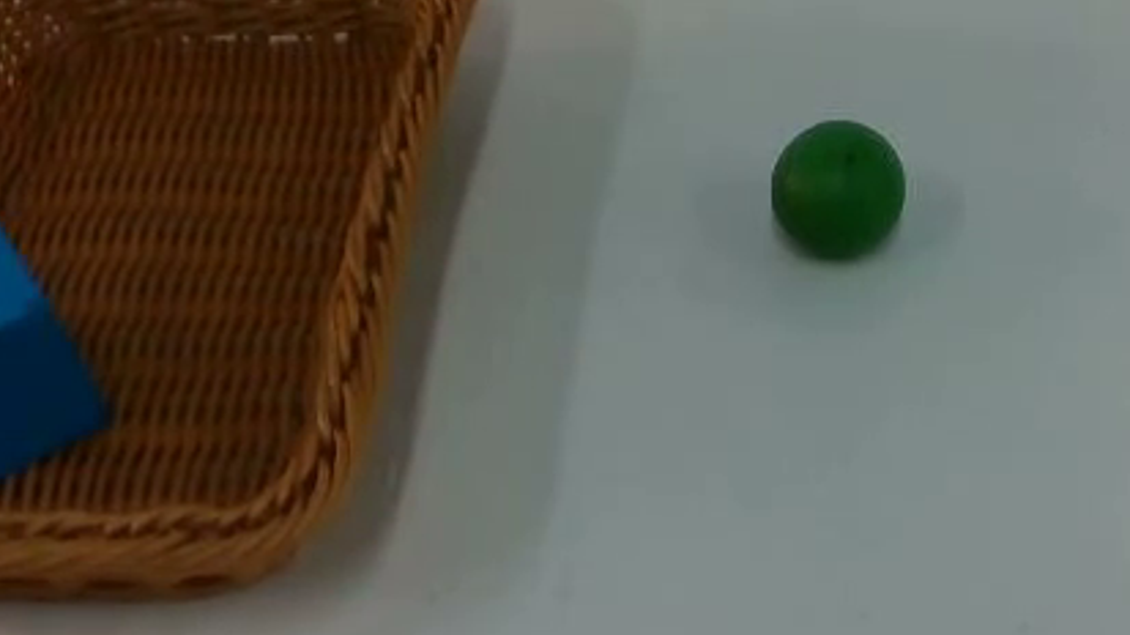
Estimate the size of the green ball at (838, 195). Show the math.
Actual span ≈ 4.5 cm
Endpoints: (838, 121), (838, 258)
Span in the image = 258 - 121 = 137 px
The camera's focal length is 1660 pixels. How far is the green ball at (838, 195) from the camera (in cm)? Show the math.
Depth = focal length * actual span / span in the image = 1660 * 4.5 / 137 = 54.5 cm
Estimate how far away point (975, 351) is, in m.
0.523
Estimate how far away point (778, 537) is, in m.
0.479
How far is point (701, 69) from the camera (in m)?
0.620
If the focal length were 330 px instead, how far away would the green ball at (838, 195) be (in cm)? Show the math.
Depth = focal length * actual span / span in the image = 330 * 4.5 / 137 = 10.8 cm
